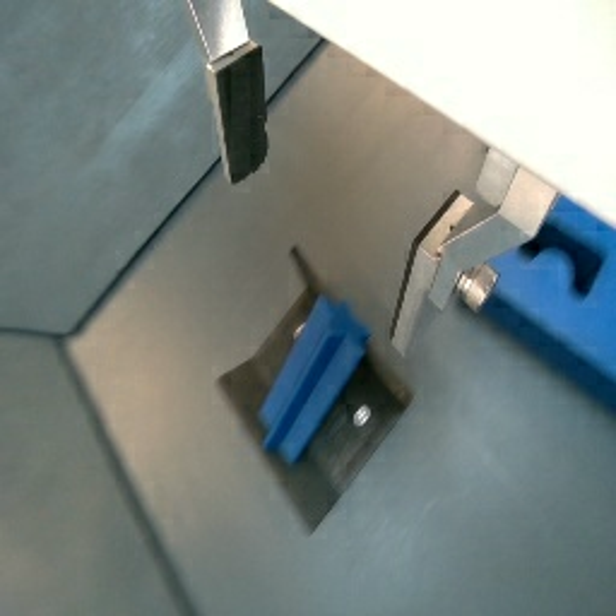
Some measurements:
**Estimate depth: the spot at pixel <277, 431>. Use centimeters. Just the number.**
28.8

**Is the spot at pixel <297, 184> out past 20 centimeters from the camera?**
yes

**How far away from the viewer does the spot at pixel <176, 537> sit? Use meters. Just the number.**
0.334

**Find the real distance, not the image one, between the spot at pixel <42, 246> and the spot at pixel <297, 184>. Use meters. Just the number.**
0.258

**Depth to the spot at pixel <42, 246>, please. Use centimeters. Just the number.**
36.9

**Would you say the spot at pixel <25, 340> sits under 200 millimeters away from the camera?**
no

